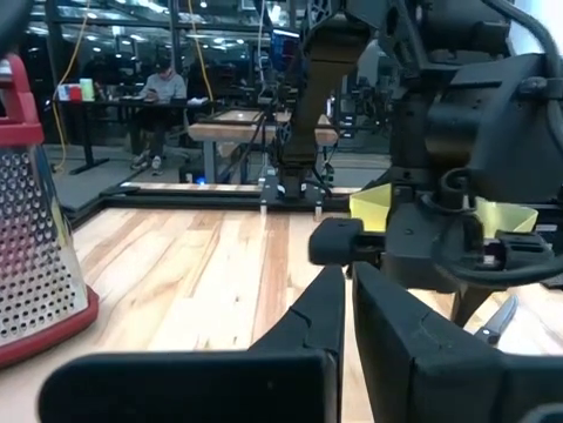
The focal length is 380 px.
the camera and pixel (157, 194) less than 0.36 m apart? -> Nope.
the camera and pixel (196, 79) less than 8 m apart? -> Yep.
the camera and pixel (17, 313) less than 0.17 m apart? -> Nope.
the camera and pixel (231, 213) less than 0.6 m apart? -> Nope.
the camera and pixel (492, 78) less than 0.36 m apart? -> Yep.
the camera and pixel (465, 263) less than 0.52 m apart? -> Yep.
